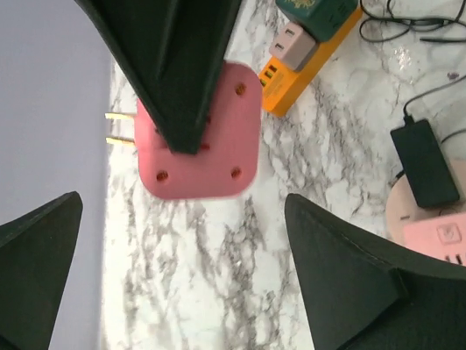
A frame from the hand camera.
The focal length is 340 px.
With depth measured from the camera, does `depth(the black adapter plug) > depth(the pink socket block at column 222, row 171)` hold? yes
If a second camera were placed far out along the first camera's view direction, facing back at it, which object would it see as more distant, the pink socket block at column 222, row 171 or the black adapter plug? the pink socket block
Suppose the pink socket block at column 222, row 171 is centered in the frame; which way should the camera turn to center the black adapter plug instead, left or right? right
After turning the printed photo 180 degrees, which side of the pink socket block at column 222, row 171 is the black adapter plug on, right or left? left
